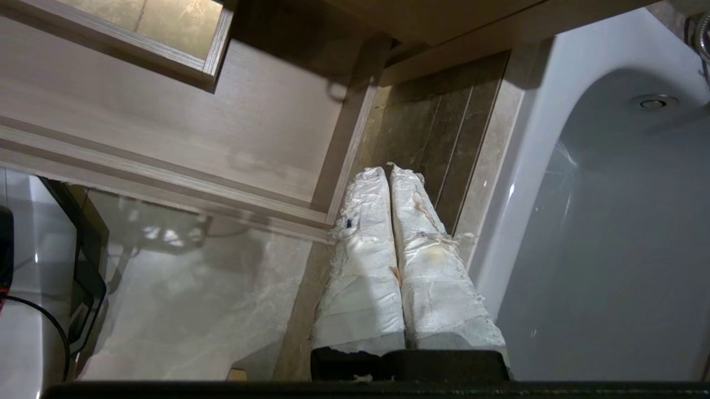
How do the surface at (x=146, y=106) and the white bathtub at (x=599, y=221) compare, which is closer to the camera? The surface at (x=146, y=106) is in front.
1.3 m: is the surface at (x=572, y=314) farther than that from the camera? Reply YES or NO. NO
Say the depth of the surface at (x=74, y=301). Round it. 67 cm, roughly.
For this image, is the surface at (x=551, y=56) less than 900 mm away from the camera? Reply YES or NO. YES
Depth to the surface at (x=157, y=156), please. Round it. 61 cm or so.
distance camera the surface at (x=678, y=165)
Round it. 76 cm.
